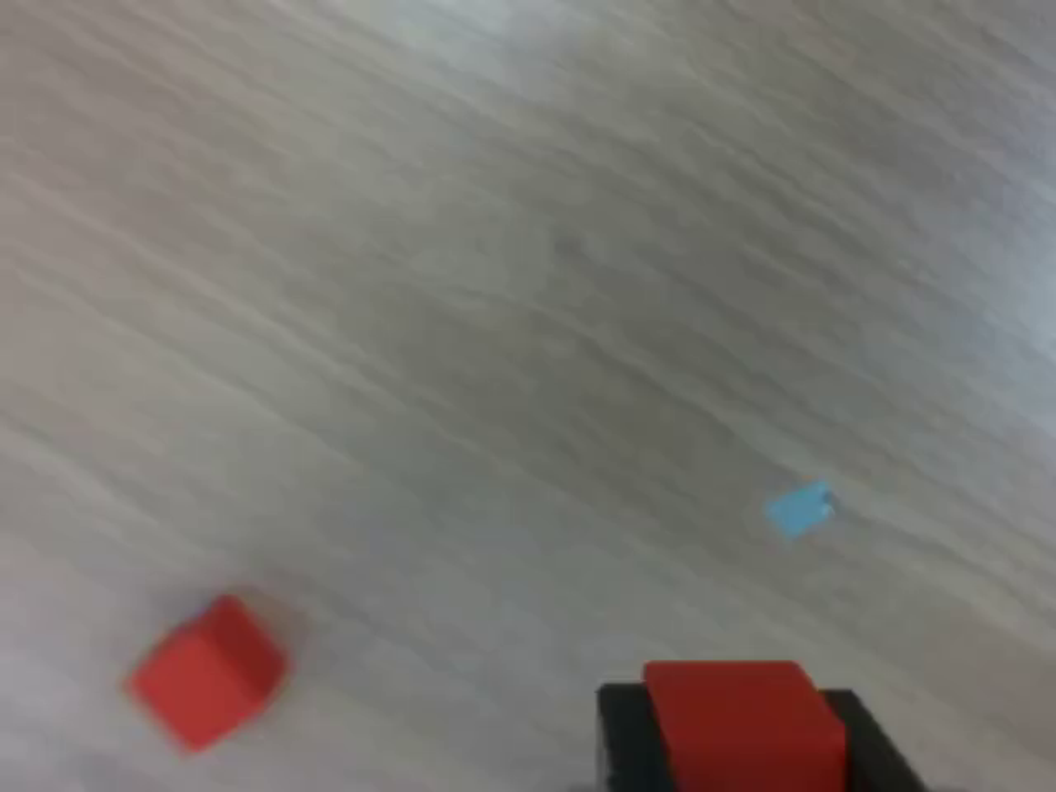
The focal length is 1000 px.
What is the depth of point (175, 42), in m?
0.234
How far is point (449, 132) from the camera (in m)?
0.236
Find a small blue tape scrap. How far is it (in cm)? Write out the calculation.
Position in the image: (799, 510)
Opposite edges: (773, 524), (832, 494)
Span in the image = sqrt((832 - 773)**2 + (524 - 494)**2) = 66 px
True span ~ 1.6 cm
Depth = focal length * true span / span in the image = 1000 * 1.6 / 66 = 24.2 cm
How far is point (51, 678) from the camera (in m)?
0.276
